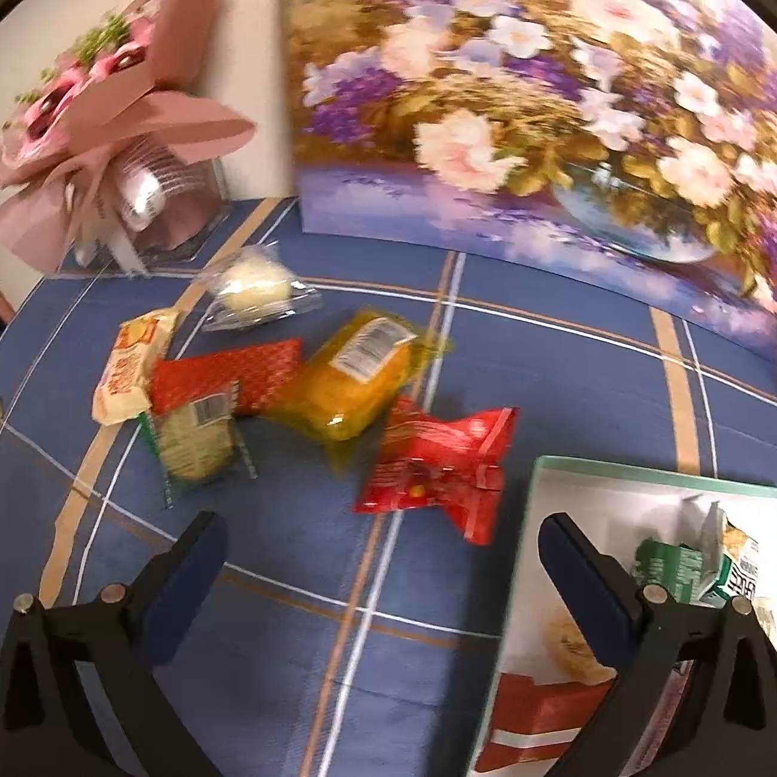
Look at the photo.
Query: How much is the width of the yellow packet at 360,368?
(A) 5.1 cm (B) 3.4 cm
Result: A
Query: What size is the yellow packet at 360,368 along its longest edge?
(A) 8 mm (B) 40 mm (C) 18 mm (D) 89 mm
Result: D
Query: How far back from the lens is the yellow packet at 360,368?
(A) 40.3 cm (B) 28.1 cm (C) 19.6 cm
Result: C
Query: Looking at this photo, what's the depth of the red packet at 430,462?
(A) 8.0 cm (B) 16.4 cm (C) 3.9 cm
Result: B
